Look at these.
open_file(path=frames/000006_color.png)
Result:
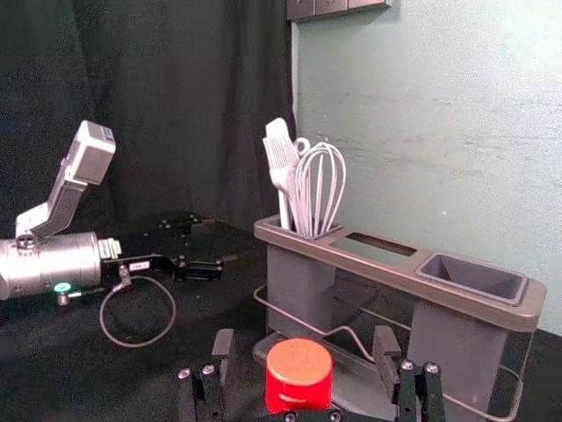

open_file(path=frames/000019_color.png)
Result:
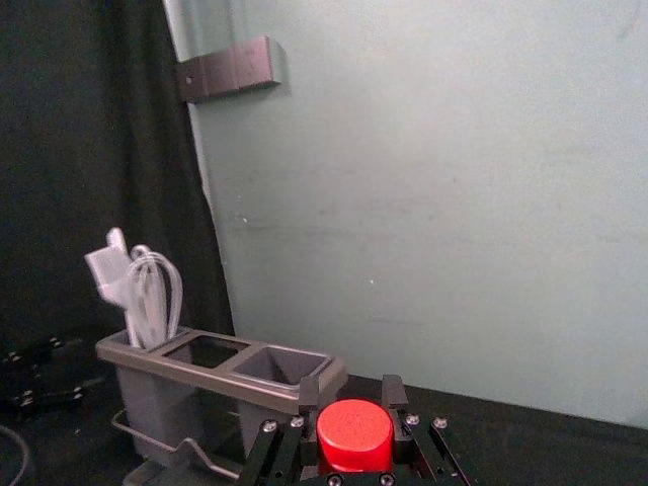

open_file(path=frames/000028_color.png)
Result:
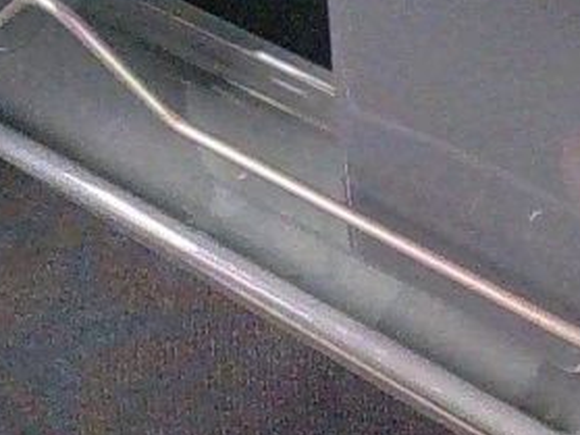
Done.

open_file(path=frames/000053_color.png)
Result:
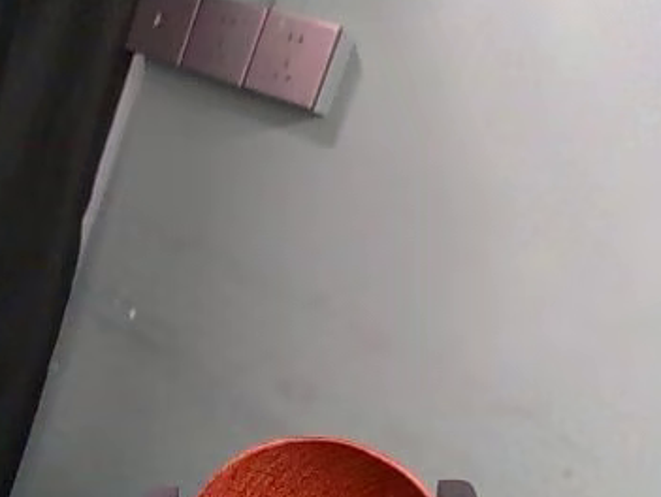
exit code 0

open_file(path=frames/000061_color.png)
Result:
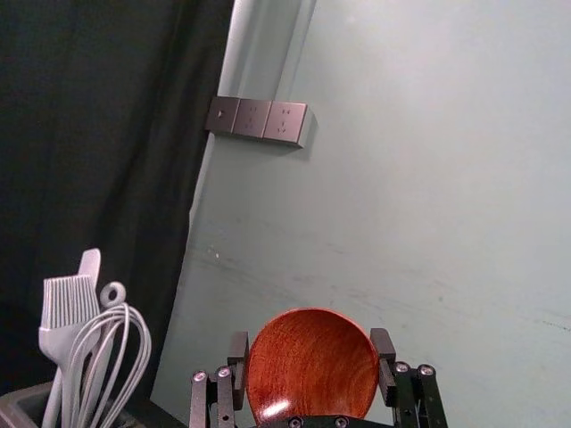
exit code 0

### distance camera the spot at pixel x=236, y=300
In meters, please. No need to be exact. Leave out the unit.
0.81

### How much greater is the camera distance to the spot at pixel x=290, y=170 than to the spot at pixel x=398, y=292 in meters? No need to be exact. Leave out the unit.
0.13

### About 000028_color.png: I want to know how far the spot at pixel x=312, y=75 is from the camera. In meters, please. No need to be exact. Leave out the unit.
0.24

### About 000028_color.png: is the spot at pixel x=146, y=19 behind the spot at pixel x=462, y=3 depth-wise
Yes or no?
yes

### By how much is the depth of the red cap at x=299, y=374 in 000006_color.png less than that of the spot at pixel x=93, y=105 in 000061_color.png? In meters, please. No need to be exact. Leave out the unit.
0.57

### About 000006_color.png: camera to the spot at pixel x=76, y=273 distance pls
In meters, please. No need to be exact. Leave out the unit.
0.35

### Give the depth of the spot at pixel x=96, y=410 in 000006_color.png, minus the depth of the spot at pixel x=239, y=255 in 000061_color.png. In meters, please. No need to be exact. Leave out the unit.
-0.49

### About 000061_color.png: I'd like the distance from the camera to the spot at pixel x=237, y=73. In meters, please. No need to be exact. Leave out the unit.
0.87

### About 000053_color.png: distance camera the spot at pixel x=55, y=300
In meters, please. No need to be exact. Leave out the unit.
0.87

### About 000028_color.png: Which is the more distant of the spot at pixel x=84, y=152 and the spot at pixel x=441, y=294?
spot at pixel x=84, y=152

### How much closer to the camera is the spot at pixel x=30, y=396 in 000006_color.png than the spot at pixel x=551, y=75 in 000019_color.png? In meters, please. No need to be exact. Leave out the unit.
0.27

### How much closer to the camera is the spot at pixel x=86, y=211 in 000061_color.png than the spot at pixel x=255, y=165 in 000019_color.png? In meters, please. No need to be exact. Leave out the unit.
0.17

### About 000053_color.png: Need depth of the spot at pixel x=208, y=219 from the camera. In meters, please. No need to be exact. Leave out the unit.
0.83

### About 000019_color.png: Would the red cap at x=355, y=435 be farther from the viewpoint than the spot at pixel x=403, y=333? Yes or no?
no

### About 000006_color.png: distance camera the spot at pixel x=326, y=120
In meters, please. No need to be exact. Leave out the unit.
0.91

